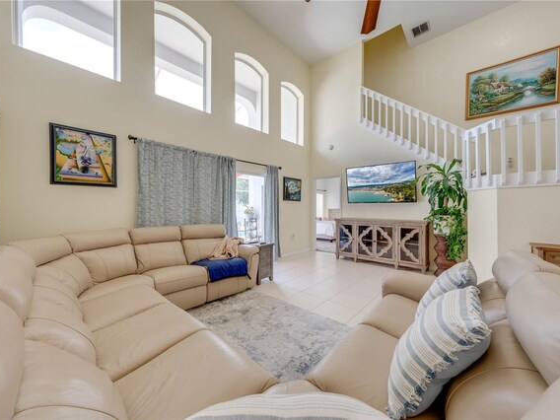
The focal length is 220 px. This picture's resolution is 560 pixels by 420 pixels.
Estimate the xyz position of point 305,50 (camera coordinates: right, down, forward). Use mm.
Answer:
(625, -3813, 5225)

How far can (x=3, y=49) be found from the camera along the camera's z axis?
2284 millimetres

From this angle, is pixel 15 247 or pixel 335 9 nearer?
pixel 15 247

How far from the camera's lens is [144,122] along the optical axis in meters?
3.16

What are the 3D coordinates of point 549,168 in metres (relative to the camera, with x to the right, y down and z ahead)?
(4.50, -0.70, 3.38)

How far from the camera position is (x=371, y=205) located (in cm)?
478

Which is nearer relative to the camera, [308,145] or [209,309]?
[209,309]

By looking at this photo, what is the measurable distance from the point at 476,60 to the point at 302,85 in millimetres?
3589

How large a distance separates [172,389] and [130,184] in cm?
283

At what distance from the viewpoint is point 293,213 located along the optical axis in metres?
5.35

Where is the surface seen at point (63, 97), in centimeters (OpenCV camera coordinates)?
(-239, -125, 259)

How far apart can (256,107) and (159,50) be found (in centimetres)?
208

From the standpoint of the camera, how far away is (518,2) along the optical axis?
3569 millimetres

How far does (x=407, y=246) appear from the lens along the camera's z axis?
13.1ft

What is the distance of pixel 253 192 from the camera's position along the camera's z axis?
512cm

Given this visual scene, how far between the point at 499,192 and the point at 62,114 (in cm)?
498

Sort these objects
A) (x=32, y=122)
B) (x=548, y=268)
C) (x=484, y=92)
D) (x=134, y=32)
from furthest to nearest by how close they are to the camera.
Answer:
(x=484, y=92) > (x=134, y=32) > (x=32, y=122) > (x=548, y=268)

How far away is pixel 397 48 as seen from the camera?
5.01 meters

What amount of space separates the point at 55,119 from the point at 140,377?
2.91m

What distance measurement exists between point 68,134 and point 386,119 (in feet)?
16.5

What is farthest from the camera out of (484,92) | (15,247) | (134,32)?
(484,92)

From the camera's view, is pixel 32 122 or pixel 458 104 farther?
pixel 458 104

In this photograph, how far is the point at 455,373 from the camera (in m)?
0.70
